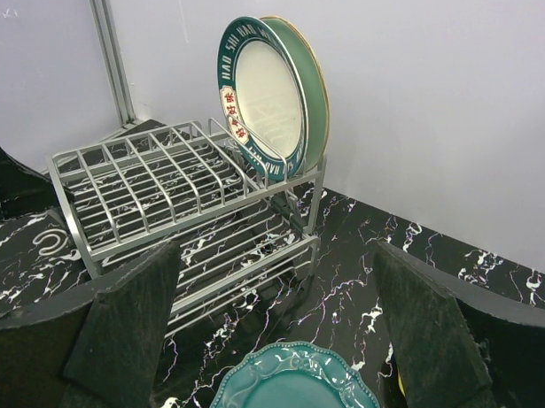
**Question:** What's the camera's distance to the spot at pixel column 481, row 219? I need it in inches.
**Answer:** Roughly 24.5 in from the viewpoint.

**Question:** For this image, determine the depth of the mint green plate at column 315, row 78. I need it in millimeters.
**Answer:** About 361 mm from the camera.

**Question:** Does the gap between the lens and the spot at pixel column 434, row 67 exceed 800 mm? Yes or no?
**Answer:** No.

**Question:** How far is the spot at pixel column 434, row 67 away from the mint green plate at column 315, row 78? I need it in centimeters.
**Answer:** That's roughly 27.0 cm.

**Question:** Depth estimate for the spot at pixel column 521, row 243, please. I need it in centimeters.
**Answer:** 60.9 cm.

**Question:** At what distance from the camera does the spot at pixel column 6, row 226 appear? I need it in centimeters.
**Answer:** 62.2 cm.

